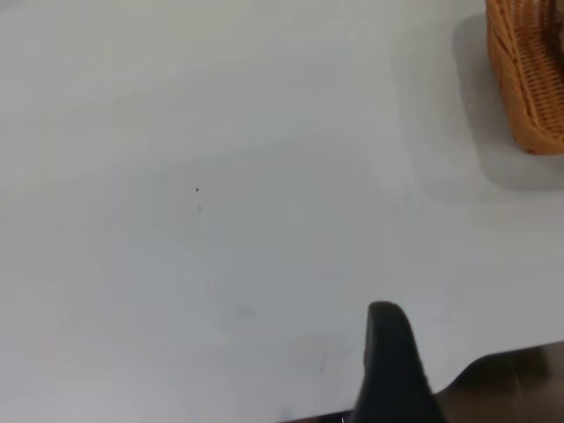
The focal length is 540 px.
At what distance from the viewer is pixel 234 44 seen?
58.7 centimetres

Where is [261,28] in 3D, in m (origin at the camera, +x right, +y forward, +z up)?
(-0.029, 0.592, 0.207)

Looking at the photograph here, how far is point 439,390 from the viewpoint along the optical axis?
46.1 centimetres

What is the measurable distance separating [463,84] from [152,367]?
40.9 centimetres

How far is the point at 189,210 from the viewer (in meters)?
0.529

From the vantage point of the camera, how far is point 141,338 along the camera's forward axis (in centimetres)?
49.1

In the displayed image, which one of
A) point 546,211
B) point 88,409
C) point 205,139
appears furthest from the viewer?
point 205,139

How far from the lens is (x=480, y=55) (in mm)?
564

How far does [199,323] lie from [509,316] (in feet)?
0.902

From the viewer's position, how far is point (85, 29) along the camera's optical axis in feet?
1.986

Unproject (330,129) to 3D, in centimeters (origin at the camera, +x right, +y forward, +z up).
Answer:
(4.4, 54.8, 9.0)

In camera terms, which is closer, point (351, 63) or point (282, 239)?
point (282, 239)

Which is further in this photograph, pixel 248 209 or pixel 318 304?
pixel 248 209

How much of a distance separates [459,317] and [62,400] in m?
0.356

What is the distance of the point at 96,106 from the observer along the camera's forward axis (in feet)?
1.880

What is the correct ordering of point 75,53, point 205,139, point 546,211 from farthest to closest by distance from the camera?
point 75,53 → point 205,139 → point 546,211

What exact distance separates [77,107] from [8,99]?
0.254 ft

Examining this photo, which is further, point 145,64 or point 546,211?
point 145,64

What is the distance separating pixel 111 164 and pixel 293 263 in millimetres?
214

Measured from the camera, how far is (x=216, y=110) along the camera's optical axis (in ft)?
1.846

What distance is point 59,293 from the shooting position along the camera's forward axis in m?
0.510

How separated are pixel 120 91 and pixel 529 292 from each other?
450mm

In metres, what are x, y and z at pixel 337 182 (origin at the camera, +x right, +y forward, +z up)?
(0.049, 0.529, 0.035)
